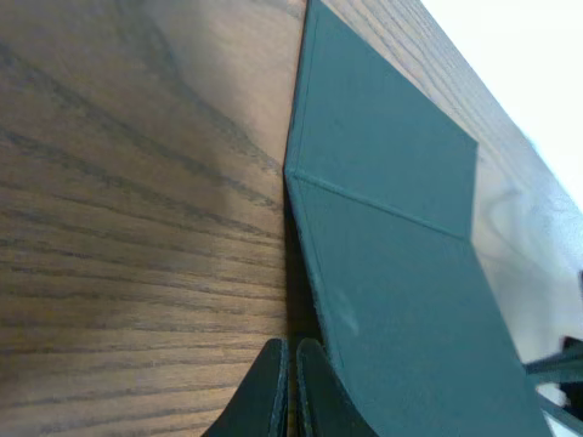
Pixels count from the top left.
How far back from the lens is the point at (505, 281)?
0.369 meters
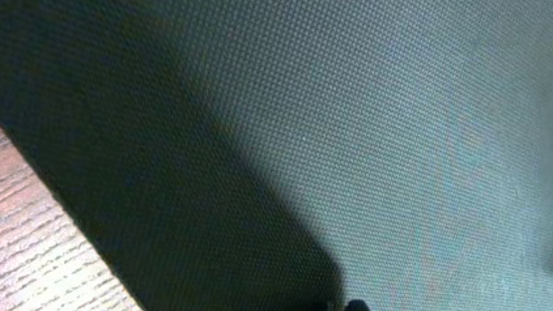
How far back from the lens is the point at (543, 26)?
0.105 meters
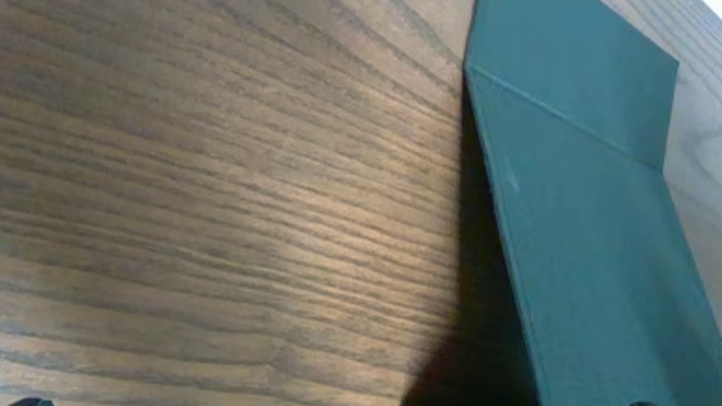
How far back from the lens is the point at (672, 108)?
0.421 meters
